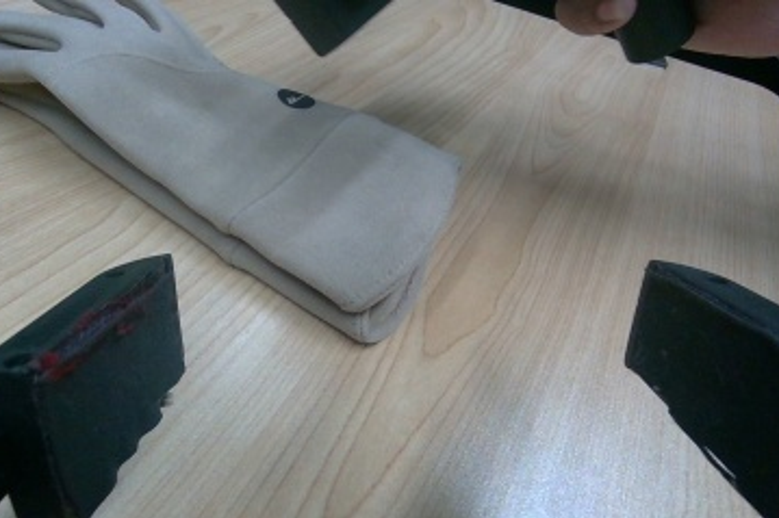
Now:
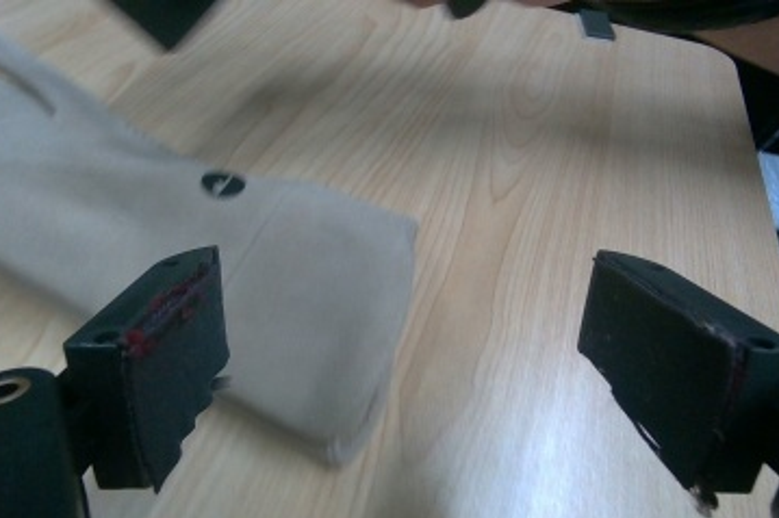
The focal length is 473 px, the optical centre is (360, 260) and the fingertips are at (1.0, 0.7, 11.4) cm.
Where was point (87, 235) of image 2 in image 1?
[175, 120]
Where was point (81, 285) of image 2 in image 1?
[161, 160]
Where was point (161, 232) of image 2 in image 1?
[237, 130]
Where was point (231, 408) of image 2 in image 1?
[272, 282]
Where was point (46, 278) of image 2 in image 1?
[134, 150]
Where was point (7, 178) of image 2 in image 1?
[116, 66]
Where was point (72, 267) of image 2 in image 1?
[157, 145]
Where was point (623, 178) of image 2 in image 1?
[656, 196]
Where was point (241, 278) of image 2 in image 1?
[301, 175]
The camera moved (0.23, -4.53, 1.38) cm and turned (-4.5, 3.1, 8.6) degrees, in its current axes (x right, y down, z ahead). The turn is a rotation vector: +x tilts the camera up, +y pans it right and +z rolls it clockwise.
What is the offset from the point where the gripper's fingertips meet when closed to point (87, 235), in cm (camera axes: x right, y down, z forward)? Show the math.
Same point in image 1: (175, 120)
Lens distortion: small
With the camera's turn undone = (175, 120) rotated by (4.5, -3.1, -8.6) degrees = (117, 108)
Parallax in y = 108 - 235 = -127 px
Pixels from centre = 108 - 260 = -152 px
Depth = (focal length * move down - pixels from centre * move ahead) / parallax = (473 * (-4.53) - (-152) * 1.38) / (-127) = (-2142.69 - (-209.76)) / (-127) = -1932.93 / (-127) = 15.2 cm
Right of the camera = (x - centre x) * depth / focal length = (87 - 360) * 15.2 / 473 = -8.8 cm
Down from the camera = (y - centre y) * depth / focal length = (235 - 260) * 15.2 / 473 = -0.8 cm
From the fingertips = (right, down, depth) - fingertips = (-8.8, -0.8, 15.2) - (1.0, 0.7, 11.4) = (-9.8, -1.5, 3.8) cm
Would the fingertips close on that exact spot? no
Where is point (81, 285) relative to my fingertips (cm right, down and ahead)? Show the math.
Same point in image 1: (161, 160)
Lens distortion: small
With the camera's turn undone = (161, 160) rotated by (4.5, -3.1, -8.6) degrees = (110, 152)
Parallax in y = 152 - 285 = -133 px
Pixels from centre = 152 - 260 = -108 px
Depth = (focal length * move down - pixels from centre * move ahead) / parallax = (473 * (-4.53) - (-108) * 1.38) / (-133) = (-2142.69 - (-149.04)) / (-133) = -1993.65 / (-133) = 15.0 cm
Right of the camera = (x - centre x) * depth / focal length = (81 - 360) * 15.0 / 473 = -8.8 cm
Down from the camera = (y - centre y) * depth / focal length = (285 - 260) * 15.0 / 473 = 0.8 cm
From the fingertips = (right, down, depth) - fingertips = (-8.8, 0.8, 15.0) - (1.0, 0.7, 11.4) = (-9.8, 0.1, 3.6) cm
Would the fingertips close on that exact spot? no
